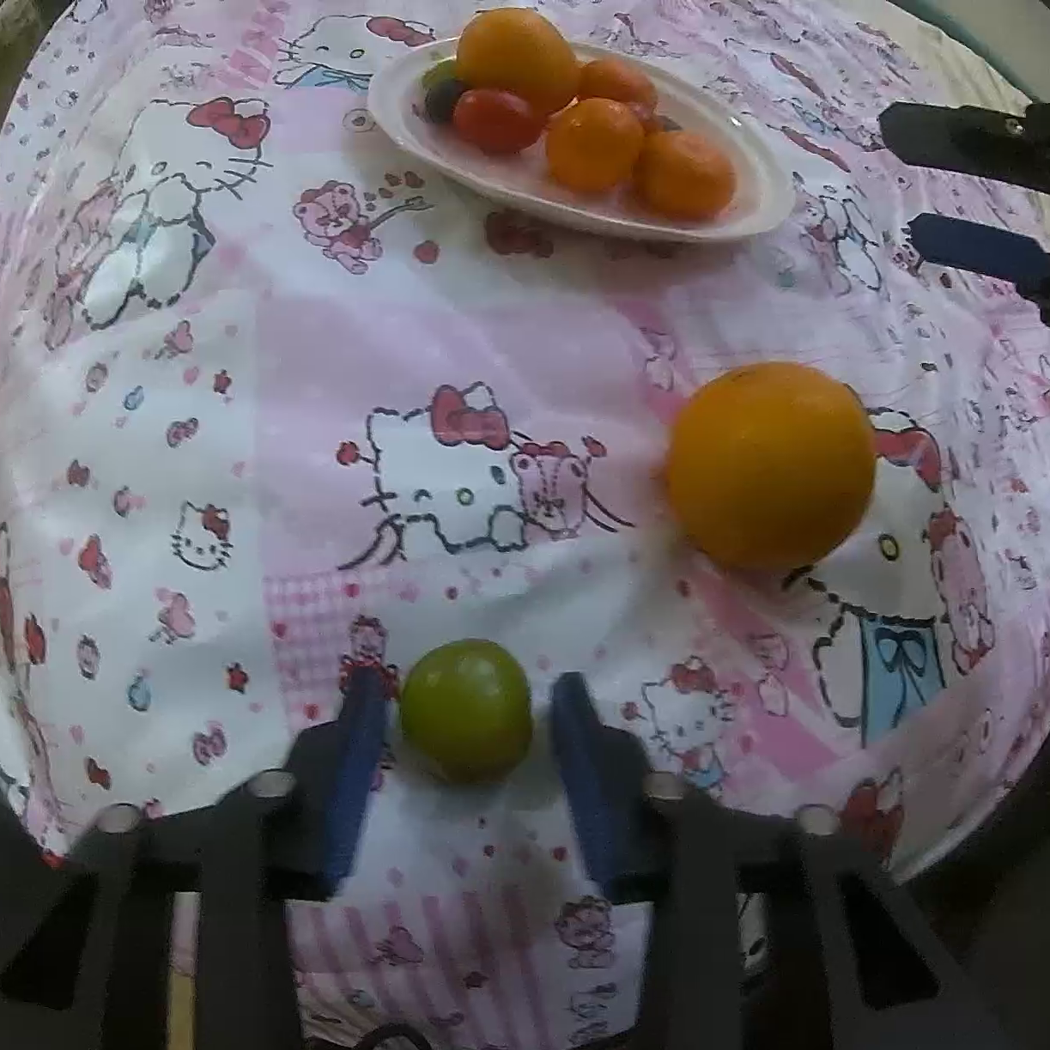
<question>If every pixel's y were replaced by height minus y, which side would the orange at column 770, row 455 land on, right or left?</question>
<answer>right</answer>
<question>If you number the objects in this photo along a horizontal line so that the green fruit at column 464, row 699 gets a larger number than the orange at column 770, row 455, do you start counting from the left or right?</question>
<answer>right</answer>
